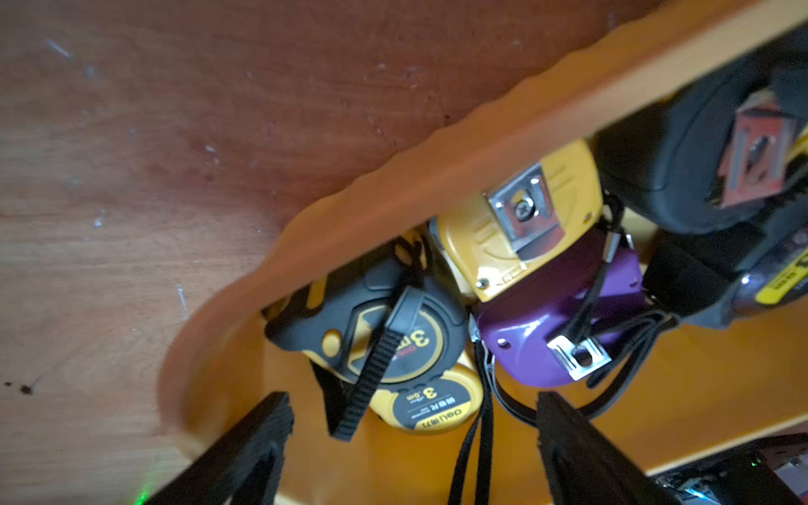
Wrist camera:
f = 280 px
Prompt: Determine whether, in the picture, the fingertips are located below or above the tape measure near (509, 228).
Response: The fingertips appear below the tape measure near (509, 228) in the picture.

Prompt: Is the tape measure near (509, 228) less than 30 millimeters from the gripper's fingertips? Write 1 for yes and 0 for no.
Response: 0

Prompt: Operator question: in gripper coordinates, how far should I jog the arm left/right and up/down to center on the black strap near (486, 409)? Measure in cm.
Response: Shift 4.0 centimeters to the right and 4.2 centimeters down.

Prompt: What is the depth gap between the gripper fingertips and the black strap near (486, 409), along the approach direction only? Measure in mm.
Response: The black strap near (486, 409): 28 millimeters.

